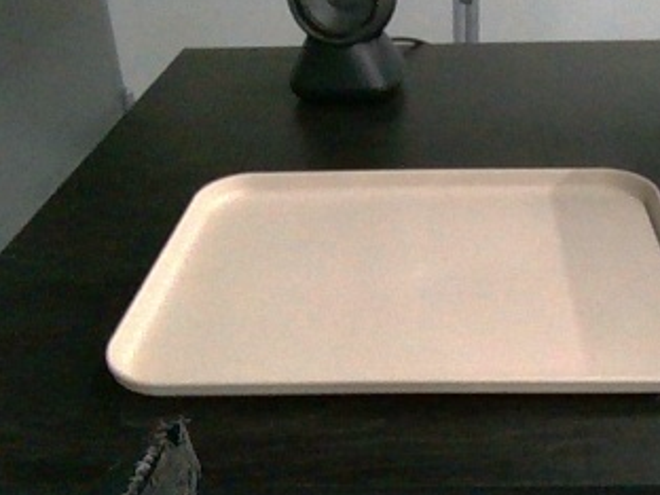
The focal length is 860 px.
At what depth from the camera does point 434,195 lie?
562 millimetres

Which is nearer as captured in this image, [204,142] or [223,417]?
[223,417]

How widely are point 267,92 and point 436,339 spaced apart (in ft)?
1.282

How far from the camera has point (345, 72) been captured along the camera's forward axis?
0.713 m

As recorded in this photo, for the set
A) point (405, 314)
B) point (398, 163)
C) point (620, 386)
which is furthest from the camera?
point (398, 163)

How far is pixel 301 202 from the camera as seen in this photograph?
1.879 ft

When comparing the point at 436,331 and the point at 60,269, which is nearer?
the point at 436,331

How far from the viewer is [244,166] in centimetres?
63.5

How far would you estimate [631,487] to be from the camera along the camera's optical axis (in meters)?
0.338

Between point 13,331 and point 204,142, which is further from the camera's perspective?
point 204,142

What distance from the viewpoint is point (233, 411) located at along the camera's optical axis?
1.326 ft

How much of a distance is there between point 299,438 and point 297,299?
10.7 centimetres

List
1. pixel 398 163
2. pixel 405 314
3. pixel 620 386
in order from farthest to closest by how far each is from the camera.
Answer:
pixel 398 163 → pixel 405 314 → pixel 620 386

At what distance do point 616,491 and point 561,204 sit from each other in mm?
236

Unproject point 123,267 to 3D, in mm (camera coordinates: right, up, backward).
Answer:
(-120, -12, -527)

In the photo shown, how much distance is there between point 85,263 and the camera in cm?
53.4

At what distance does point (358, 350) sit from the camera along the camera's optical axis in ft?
1.410

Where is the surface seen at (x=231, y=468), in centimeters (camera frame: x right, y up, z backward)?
(-4.1, -9.5, -37.4)

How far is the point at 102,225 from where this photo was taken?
576 millimetres

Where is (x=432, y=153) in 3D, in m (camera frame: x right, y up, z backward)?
(0.077, 0.070, -0.625)

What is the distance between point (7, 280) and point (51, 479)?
0.589 ft

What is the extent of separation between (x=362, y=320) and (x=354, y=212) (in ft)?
0.392

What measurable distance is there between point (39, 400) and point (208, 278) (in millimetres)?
116
